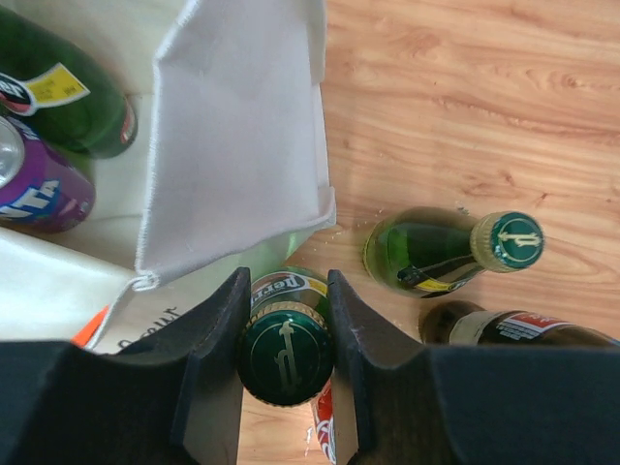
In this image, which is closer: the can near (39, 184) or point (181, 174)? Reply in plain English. Point (181, 174) is nearer.
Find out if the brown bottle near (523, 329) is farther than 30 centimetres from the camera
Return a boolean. false
